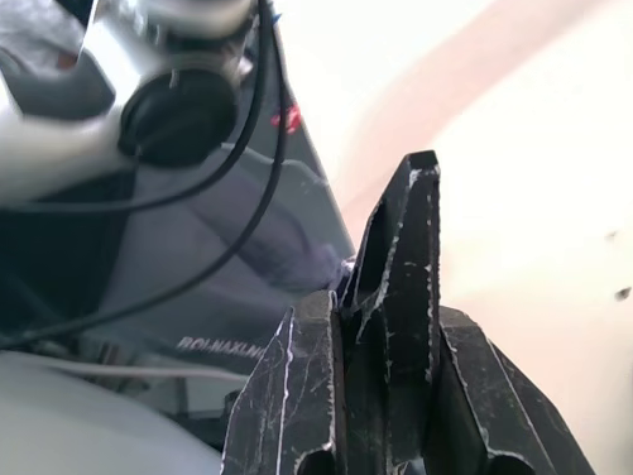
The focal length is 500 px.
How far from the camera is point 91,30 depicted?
0.235 m

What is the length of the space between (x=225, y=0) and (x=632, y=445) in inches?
9.43

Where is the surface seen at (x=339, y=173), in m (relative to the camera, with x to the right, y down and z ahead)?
(0.016, -0.041, 0.324)

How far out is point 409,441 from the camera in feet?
0.245

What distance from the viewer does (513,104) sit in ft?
0.813

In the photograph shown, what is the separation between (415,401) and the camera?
0.073 meters

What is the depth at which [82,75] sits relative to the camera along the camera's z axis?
0.242 meters

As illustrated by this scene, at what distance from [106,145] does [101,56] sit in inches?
1.63

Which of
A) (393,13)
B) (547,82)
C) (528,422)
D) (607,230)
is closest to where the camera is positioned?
(528,422)

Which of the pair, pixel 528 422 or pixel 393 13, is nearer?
pixel 528 422

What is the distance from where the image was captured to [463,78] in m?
0.279

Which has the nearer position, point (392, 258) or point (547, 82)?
point (392, 258)

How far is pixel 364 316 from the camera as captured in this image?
0.254ft

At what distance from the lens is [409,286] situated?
7.0 centimetres

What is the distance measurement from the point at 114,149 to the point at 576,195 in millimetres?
218

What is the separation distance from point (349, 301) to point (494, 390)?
0.031 meters

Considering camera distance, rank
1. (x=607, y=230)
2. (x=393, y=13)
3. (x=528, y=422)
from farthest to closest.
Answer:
(x=393, y=13), (x=607, y=230), (x=528, y=422)

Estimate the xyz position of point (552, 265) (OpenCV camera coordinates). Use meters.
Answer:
(0.100, 0.012, 0.204)

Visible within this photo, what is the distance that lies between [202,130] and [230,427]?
0.709ft

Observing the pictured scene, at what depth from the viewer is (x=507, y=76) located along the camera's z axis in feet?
0.845

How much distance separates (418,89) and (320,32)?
13.8cm

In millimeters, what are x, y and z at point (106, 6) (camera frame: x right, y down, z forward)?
(-92, -102, 228)

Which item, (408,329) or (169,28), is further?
(169,28)
